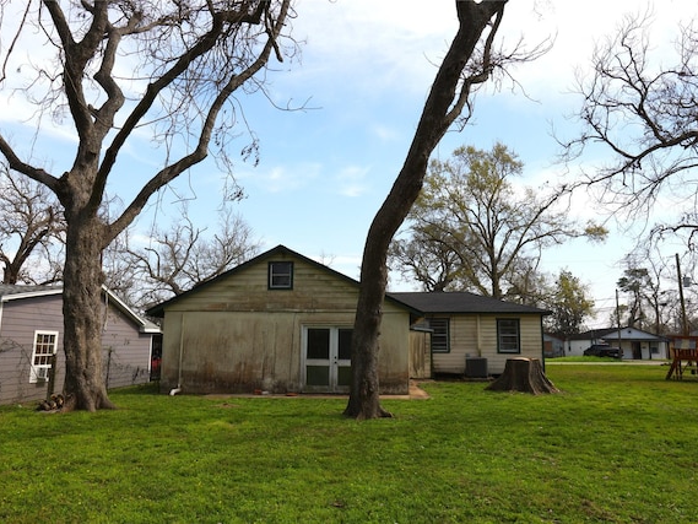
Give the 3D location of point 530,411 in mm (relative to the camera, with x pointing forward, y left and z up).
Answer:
(10718, -3892, -3210)

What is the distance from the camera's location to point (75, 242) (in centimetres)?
1075

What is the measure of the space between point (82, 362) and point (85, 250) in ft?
7.83

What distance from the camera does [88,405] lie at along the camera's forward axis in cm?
1041

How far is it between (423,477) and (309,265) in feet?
31.9

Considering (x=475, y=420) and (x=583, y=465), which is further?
(x=475, y=420)

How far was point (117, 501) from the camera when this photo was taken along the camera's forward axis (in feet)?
15.8

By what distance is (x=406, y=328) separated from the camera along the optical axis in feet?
46.9

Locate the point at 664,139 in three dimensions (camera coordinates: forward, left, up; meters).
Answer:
(12.20, -7.67, 2.98)

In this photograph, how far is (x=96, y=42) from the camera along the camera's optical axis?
10.6 meters

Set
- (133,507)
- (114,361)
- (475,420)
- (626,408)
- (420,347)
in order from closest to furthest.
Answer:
1. (133,507)
2. (475,420)
3. (626,408)
4. (114,361)
5. (420,347)

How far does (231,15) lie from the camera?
7147 millimetres

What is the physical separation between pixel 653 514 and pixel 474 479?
1.73m

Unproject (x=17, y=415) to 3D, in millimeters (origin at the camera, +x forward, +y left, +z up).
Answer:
(10084, 6716, -3113)

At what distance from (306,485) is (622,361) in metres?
45.2

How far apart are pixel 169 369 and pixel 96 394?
408 cm

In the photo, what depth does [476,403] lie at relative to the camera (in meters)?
12.2

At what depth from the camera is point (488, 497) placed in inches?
198

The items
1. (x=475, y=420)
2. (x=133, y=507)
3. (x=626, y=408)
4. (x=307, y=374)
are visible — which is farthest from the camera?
(x=307, y=374)

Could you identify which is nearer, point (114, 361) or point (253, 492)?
point (253, 492)

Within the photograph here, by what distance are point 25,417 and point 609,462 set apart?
10.2 meters

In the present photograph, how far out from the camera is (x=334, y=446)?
23.8ft
